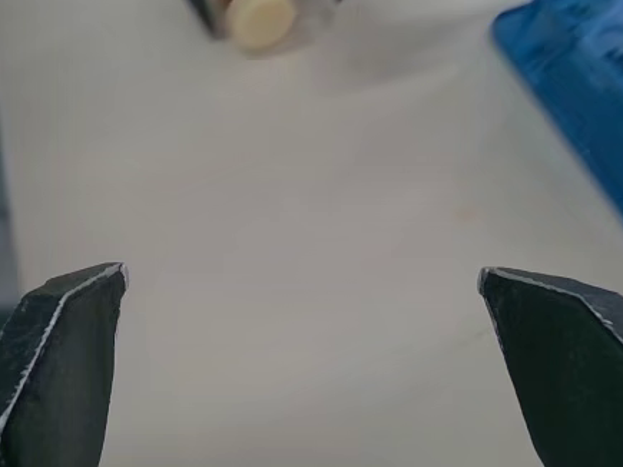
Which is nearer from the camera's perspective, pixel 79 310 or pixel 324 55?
pixel 79 310

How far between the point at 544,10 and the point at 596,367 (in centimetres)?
24.7

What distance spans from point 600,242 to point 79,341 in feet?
0.81

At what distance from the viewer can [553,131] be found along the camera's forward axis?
0.29 meters

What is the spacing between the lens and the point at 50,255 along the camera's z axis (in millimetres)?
234

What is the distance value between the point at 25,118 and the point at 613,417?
0.892 feet

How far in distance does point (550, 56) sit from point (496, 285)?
0.22 meters

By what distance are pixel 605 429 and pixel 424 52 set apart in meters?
0.26

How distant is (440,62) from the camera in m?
0.30

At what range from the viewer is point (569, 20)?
0.26 metres

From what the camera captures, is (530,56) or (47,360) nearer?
(47,360)

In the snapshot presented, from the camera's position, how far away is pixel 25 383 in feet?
0.19

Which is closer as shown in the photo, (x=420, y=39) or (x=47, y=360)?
(x=47, y=360)

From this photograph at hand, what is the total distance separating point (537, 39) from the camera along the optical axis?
0.940ft

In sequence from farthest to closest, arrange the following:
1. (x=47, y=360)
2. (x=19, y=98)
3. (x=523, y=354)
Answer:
(x=19, y=98), (x=523, y=354), (x=47, y=360)

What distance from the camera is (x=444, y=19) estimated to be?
312 millimetres

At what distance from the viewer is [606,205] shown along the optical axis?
0.27 m

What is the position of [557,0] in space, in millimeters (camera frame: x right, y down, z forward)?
(117, -111, 275)

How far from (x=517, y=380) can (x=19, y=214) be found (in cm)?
22.1

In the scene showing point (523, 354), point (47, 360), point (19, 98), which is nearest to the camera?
point (47, 360)

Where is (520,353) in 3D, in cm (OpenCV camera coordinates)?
(3.3, 1.9, 9.3)

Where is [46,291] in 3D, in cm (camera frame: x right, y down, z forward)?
(-3.6, 0.8, 7.3)

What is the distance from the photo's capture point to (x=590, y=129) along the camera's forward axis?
0.876 feet
